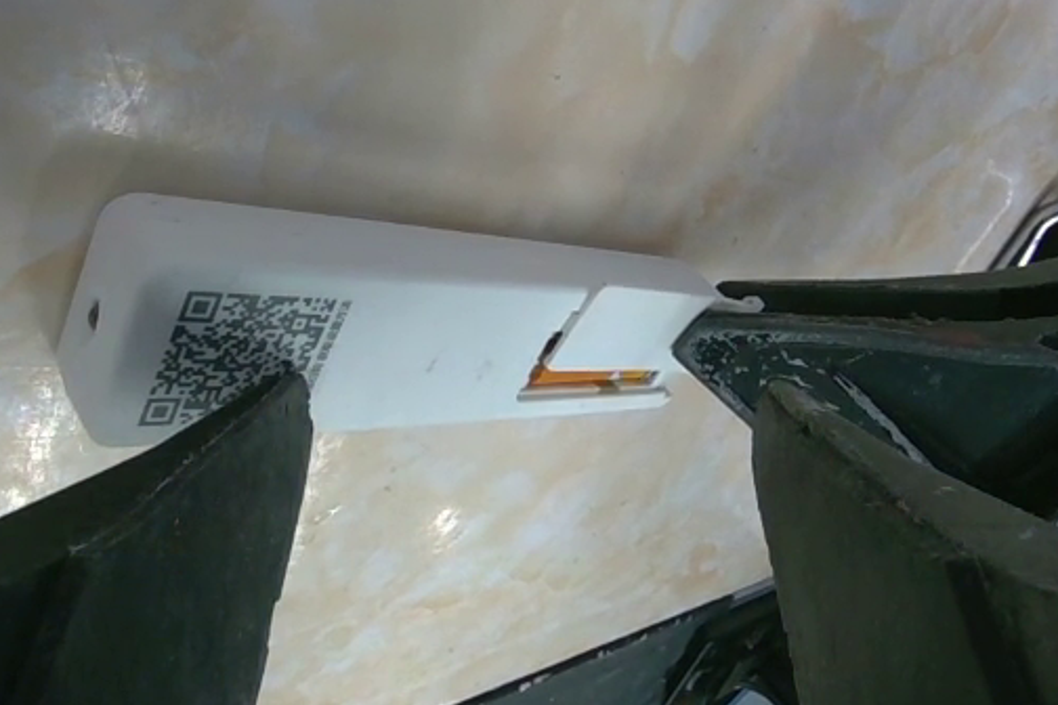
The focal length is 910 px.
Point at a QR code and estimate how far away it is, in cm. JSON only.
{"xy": [248, 336], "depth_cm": 13.9}
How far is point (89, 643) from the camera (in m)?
0.077
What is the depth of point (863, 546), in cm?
9.8
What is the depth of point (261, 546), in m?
0.125
